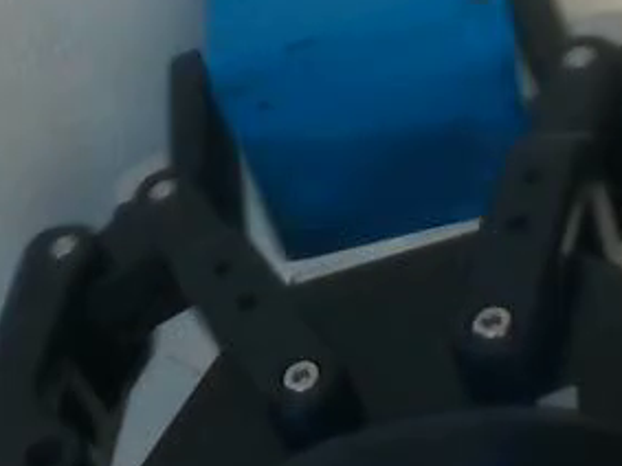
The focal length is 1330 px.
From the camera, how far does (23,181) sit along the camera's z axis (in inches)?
11.74

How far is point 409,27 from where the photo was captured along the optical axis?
219 millimetres

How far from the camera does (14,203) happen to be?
302mm

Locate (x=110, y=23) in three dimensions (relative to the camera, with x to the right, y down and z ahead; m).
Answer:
(-0.041, -0.043, 0.272)

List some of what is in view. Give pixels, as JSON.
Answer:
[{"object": "blue cube", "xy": [370, 73]}]

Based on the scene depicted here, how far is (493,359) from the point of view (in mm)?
132

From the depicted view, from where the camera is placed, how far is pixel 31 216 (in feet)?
1.003

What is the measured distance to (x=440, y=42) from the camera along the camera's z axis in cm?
21.9

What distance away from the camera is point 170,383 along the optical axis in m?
0.350

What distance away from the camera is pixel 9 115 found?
0.939 feet
